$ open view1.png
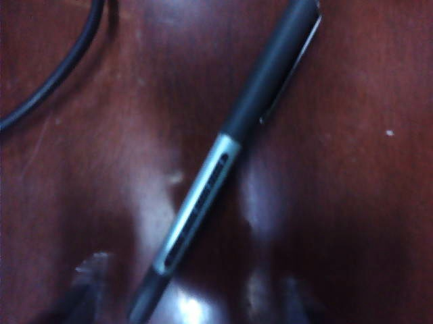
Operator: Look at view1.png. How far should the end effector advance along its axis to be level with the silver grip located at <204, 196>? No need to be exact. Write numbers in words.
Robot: One inch.
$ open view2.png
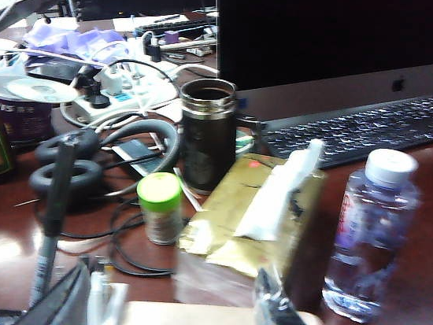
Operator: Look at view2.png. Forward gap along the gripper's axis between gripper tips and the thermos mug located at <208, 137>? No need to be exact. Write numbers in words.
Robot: Fourteen inches.
